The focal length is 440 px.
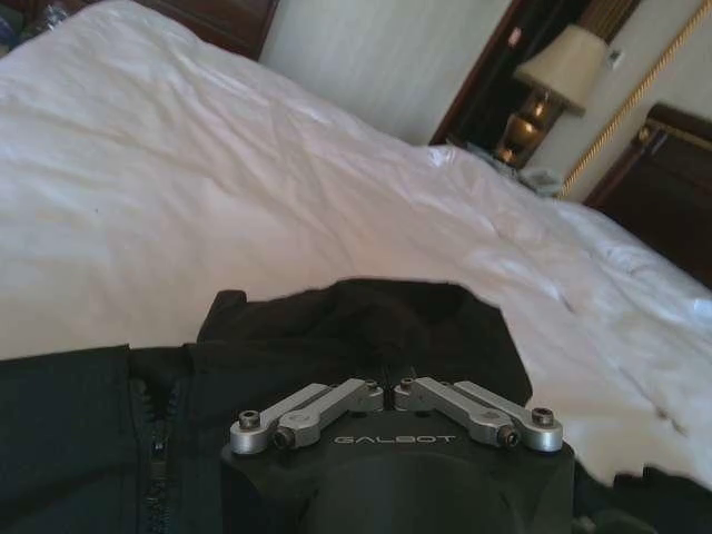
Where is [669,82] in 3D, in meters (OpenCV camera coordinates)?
(1.427, -0.870, 1.999)

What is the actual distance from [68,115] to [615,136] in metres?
2.35

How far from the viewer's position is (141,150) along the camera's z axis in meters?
0.55

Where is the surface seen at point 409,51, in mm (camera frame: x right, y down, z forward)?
(388, -1653, 3274)

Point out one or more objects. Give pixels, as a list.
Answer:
- collar [378, 323]

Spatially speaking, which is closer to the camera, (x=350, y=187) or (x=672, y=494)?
(x=672, y=494)

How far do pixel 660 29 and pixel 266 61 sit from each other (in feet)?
7.63

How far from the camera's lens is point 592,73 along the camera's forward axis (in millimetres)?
2167

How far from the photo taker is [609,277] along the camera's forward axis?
39.78 inches

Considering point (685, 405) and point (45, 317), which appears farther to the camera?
point (685, 405)

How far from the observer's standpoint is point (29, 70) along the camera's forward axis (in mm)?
595

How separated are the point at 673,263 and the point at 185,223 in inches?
75.95

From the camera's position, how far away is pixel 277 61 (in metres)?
3.09

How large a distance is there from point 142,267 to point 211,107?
56.0 centimetres

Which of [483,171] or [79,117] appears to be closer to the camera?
[79,117]

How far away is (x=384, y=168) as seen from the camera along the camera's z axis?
1091mm

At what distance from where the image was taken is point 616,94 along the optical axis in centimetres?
222.0

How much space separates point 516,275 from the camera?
87.6 cm
